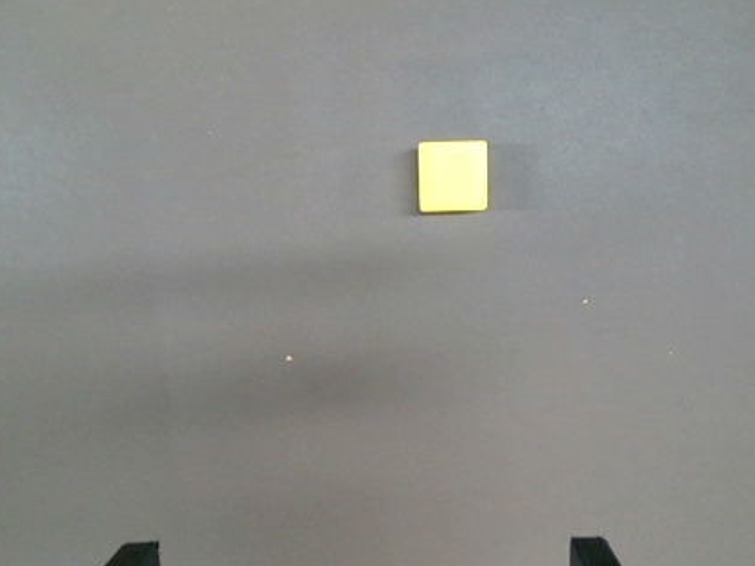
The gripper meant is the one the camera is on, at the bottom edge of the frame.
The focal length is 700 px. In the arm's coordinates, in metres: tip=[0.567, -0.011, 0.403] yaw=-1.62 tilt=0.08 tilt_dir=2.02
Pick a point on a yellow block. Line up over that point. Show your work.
Yellow block: pixel (453, 166)
Spot straight below the gripper: (430, 295)
Offset right in the picture ≈ 0.019 m
Offset up in the picture ≈ 0.101 m
Picture right, in the arm's axes = (cos(yaw), sin(yaw)) = (cos(-1.62), sin(-1.62)) = (-0.049, -0.999)
Picture up, in the arm's axes = (-sin(yaw), cos(yaw)) = (0.999, -0.049)
Move = offset right × picture right + offset up × picture up = 0.019 × (-0.049, -0.999) + 0.101 × (0.999, -0.049) = (0.100, -0.024) m
New position = tip + move = (0.567, -0.011) + (0.100, -0.024) = (0.667, -0.035) m
Length of the move = √(0.100² + (-0.024)²) = 0.103 m
Lined up before moving (within 0.02 m)? 0.103 ≥ 0.02, so no
